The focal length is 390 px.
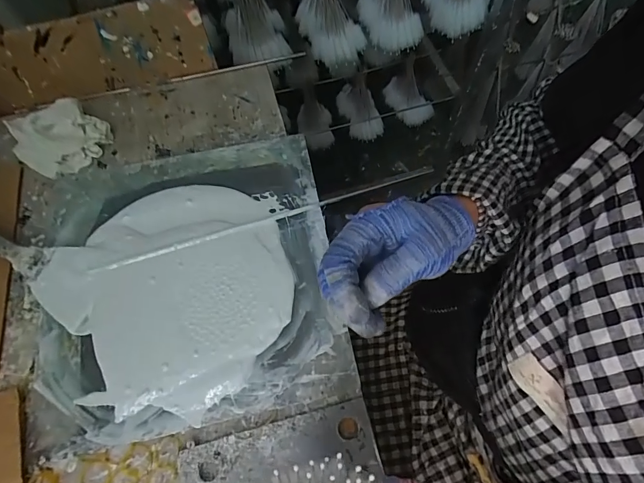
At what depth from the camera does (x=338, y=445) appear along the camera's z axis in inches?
15.01

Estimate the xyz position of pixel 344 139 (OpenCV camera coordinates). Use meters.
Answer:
(0.071, -0.319, 1.213)

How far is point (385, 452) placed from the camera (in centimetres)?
47.0

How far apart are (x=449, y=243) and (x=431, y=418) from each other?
0.27 metres

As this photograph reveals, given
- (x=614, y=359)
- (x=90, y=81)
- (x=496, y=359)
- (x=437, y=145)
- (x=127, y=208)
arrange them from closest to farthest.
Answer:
(x=614, y=359), (x=496, y=359), (x=127, y=208), (x=90, y=81), (x=437, y=145)

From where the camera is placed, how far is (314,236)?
481mm

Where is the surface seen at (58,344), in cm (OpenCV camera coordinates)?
(-28.9, 11.3, 43.0)

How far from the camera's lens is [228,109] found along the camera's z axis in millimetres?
573

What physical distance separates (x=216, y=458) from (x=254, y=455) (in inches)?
1.46

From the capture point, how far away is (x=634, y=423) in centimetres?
19.7

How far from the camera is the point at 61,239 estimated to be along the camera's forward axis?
0.49 m

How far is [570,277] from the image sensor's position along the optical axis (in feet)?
0.77

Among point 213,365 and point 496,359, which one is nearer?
point 496,359

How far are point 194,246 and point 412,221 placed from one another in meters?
0.29

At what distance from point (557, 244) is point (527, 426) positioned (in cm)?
15.1

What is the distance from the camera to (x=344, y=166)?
4.219ft

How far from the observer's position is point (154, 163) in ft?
1.74

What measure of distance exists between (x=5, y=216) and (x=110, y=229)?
0.14 metres

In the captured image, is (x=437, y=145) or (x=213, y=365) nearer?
(x=213, y=365)

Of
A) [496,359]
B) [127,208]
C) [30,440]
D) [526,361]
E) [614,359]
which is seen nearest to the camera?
[614,359]

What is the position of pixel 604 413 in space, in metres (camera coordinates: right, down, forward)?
(0.155, 0.094, 0.205)

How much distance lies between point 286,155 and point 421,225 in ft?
1.00

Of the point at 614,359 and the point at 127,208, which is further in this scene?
the point at 127,208
